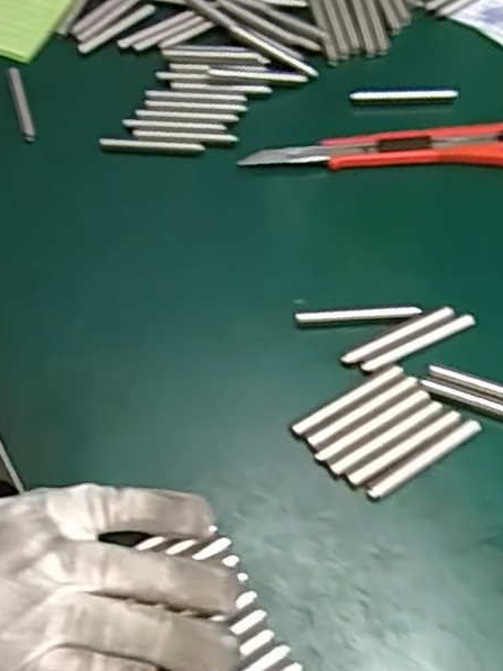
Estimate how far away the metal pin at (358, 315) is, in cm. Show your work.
Endpoints: (294, 319), (422, 311)
Actual span ~ 6.3 cm
Span in the image = sqrt((422 - 294)**2 + (319 - 311)**2) = 128 px
Focal length ~ 750 px
Distance = focal length * actual span / span in the image = 750 * 6.3 / 128 = 36.9 cm
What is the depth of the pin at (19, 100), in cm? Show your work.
Endpoints: (11, 66), (31, 142)
Actual span ~ 4.7 cm
Span in the image = sqrt((31 - 11)**2 + (142 - 66)**2) = 79 px
Distance = focal length * actual span / span in the image = 750 * 4.7 / 79 = 44.6 cm
